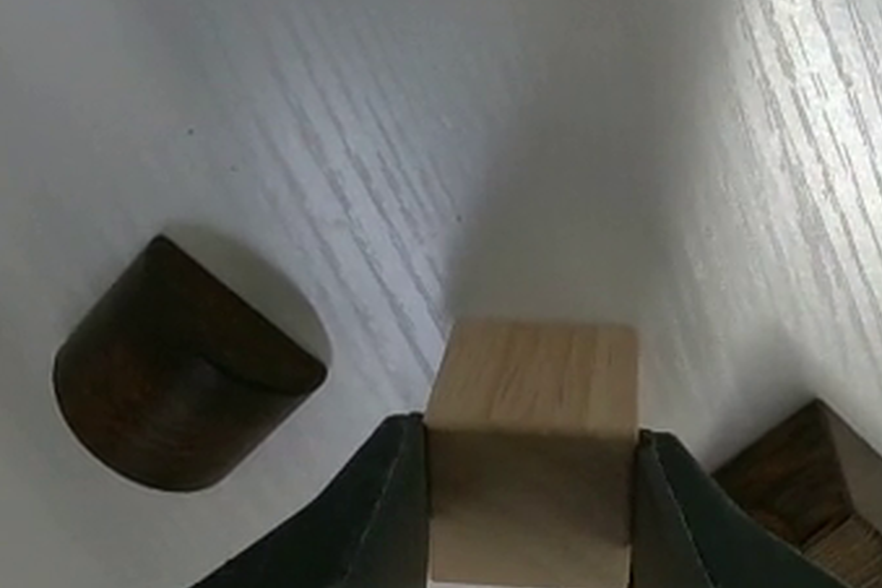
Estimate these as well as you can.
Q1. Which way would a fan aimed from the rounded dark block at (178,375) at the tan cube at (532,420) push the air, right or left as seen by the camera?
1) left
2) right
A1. 2)

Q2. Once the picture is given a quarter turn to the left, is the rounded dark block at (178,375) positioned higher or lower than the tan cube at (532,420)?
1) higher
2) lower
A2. 2)

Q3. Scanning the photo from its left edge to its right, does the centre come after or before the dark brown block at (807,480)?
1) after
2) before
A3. 2)

